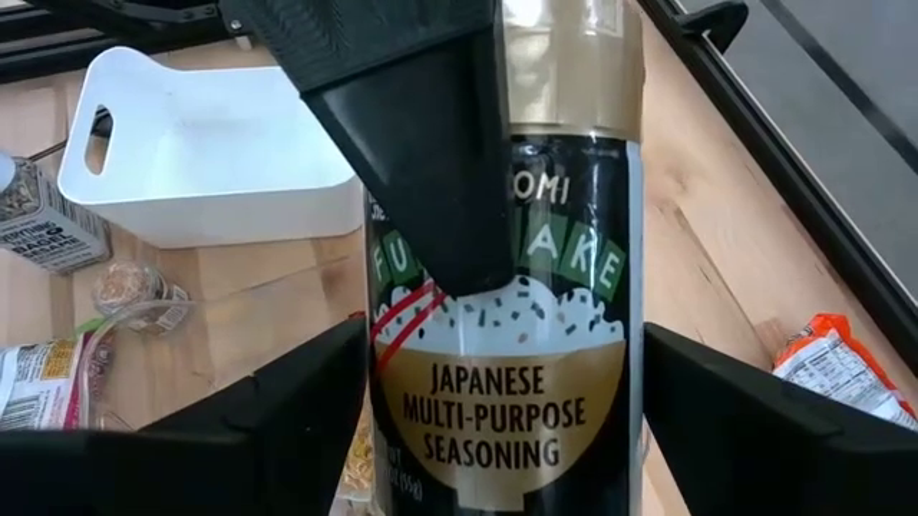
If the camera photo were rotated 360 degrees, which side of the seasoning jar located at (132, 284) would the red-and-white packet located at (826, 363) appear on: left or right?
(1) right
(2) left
(1)

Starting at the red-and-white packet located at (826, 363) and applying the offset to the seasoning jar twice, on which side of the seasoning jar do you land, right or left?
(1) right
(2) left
(2)

